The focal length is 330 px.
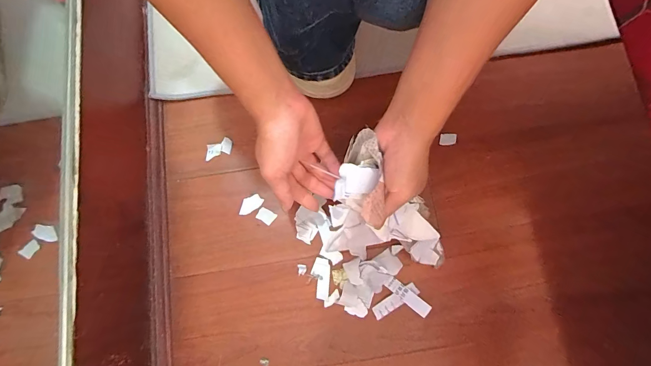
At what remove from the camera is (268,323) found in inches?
16.22

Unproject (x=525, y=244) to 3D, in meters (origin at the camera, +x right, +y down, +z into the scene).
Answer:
(0.260, 0.081, 0.428)

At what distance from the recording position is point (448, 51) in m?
0.255

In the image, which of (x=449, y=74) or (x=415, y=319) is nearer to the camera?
(x=449, y=74)

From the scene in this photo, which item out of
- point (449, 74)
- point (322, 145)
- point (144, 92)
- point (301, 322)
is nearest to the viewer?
point (449, 74)

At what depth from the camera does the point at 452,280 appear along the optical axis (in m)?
0.421

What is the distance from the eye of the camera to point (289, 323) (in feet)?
1.345

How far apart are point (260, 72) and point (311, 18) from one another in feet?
0.289

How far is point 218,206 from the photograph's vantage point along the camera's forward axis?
1.446 ft

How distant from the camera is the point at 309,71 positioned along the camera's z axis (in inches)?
15.99

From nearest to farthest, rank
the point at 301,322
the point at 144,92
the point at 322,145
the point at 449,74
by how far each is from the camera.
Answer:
1. the point at 449,74
2. the point at 322,145
3. the point at 301,322
4. the point at 144,92

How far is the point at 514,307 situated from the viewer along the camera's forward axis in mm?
416

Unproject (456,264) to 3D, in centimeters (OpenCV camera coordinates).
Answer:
(17.0, 10.6, 42.6)

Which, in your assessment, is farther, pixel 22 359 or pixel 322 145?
pixel 22 359

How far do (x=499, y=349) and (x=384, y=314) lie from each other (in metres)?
0.146

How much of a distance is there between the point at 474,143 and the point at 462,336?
256 mm

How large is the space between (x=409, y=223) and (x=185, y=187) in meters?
0.298

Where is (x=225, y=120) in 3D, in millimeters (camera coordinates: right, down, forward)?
(-140, -88, 462)

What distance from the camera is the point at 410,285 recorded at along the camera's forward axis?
1.377 ft

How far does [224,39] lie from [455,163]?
1.110ft

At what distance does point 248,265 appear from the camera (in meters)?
0.428

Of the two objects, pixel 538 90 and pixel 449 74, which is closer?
pixel 449 74

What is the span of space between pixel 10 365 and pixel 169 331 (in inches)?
8.07
